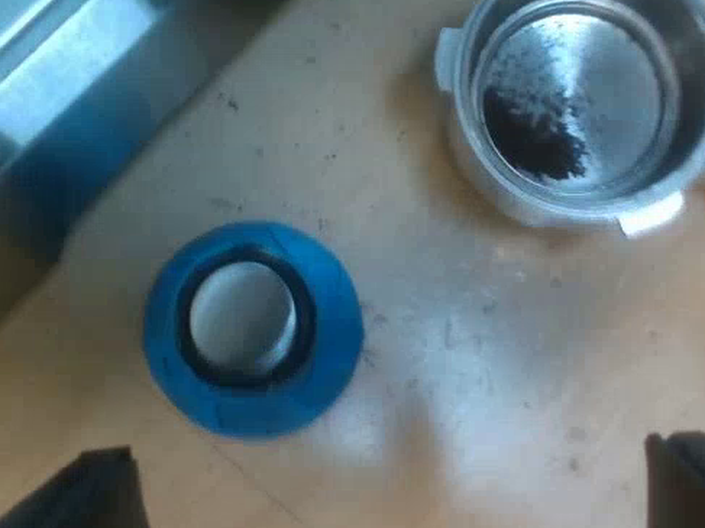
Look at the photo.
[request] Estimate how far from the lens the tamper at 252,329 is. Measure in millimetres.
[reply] 143
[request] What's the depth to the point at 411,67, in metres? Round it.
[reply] 0.22
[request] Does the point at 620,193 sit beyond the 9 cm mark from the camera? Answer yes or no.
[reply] yes
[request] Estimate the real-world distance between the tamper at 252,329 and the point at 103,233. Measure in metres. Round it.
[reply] 0.08
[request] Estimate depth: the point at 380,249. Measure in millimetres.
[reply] 217
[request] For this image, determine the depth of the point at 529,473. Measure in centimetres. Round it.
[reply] 21
